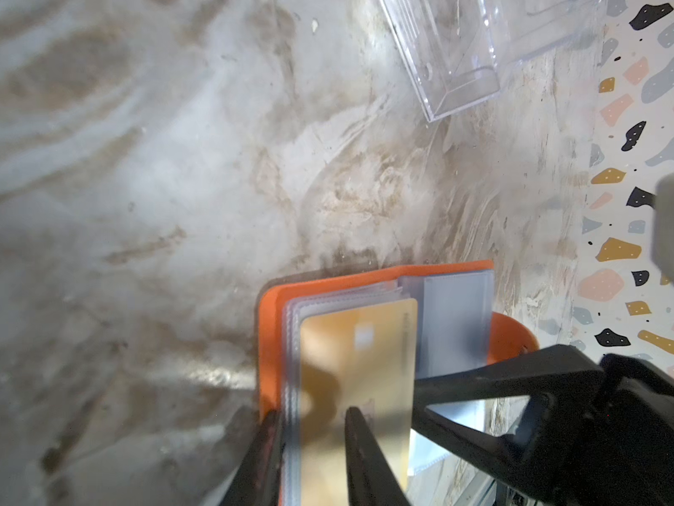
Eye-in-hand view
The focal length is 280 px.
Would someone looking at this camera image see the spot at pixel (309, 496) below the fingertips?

Yes.

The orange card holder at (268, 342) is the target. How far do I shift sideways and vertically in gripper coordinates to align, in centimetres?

Left: 1.4 cm, then up: 2.5 cm.

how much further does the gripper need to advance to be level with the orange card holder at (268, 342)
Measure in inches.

0.4 in.

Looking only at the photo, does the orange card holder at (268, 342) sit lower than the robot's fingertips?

No.

